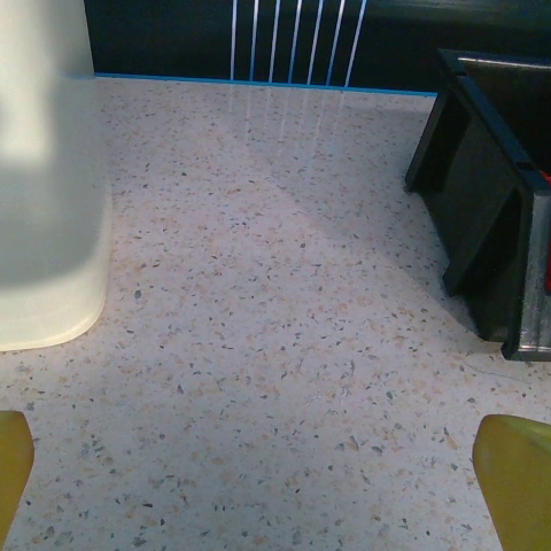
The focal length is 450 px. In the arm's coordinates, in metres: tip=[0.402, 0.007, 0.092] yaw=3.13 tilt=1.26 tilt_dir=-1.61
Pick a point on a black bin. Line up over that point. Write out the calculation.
Black bin: at (470, 180)
Spot straight below the gripper: (231, 544)
Gap right in the picture ≈ 0.114 m
Gap up in the picture ≈ 0.155 m
Picture right, in the arm's axes = (cos(yaw), sin(yaw)) = (cos(3.13), sin(3.13)) = (-1.000, 0.012)
Picture up, in the arm's axes = (-sin(yaw), cos(yaw)) = (-0.012, -1.000)
Move = gap right * picture right + gap up * picture up = 0.114 * (-1.000, 0.012) + 0.155 * (-0.012, -1.000) = (-0.116, -0.154) m
Goal = tip + move = (0.402, 0.007) + (-0.116, -0.154) = (0.286, -0.147) m
Distance to move = sqrt((-0.116)^2 + (-0.154)^2) = 0.193 m
Lined up to begin with (within 0.02 m)? 0.193 >= 0.02, so no
